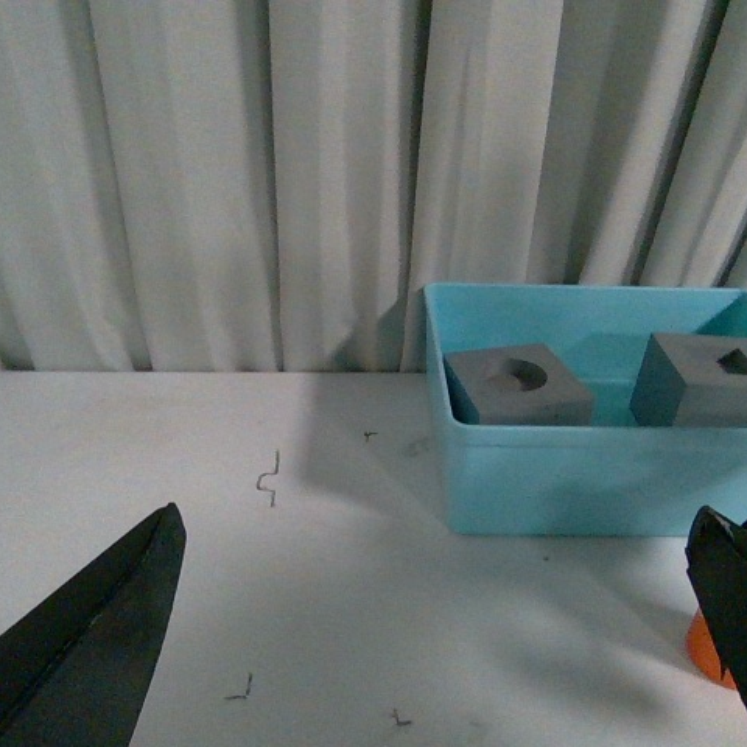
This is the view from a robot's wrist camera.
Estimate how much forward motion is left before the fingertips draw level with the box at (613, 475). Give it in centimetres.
24.7 centimetres
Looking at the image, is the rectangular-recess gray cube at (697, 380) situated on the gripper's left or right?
right
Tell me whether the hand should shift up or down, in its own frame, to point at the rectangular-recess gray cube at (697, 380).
down
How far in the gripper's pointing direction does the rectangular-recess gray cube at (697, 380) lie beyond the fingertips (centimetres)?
32.9 centimetres
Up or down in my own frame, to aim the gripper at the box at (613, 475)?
down
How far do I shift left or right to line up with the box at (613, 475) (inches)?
right 6.1 inches
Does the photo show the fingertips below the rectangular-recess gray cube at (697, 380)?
yes
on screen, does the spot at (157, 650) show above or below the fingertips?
below
